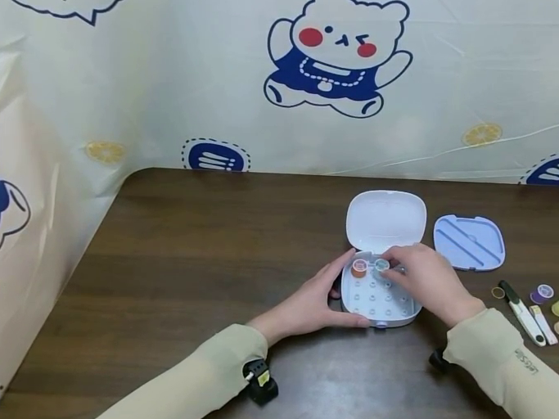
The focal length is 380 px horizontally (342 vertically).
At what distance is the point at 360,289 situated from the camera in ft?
1.884

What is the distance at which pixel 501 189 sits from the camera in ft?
2.255

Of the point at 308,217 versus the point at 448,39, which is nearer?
the point at 448,39

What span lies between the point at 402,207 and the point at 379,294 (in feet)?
0.497

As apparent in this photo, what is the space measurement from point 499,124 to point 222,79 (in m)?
0.426

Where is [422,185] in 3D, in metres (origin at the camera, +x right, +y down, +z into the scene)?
(0.276, -0.053, 0.714)

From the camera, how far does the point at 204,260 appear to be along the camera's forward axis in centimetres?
64.8

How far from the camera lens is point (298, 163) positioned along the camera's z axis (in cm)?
71.5

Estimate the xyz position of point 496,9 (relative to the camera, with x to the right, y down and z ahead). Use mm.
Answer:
(243, -253, 397)

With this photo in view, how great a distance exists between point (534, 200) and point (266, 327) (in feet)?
1.841

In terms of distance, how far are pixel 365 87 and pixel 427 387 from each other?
461mm

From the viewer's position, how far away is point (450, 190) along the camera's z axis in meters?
0.702

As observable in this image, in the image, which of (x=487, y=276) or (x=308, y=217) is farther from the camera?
(x=308, y=217)

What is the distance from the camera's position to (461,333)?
1.326ft

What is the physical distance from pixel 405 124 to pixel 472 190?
0.234 meters

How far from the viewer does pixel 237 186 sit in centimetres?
76.1

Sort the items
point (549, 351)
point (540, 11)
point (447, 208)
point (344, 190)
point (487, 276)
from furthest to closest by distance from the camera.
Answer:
point (344, 190) → point (447, 208) → point (487, 276) → point (549, 351) → point (540, 11)

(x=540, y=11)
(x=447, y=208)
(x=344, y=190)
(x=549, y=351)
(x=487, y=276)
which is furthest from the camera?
(x=344, y=190)

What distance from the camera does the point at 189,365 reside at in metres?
0.439

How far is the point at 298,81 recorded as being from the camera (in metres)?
0.547

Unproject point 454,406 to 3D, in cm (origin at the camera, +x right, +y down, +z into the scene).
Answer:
(21.9, 27.7, 45.6)

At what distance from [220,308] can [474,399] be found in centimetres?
37.5

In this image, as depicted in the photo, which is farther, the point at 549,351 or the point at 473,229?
the point at 473,229
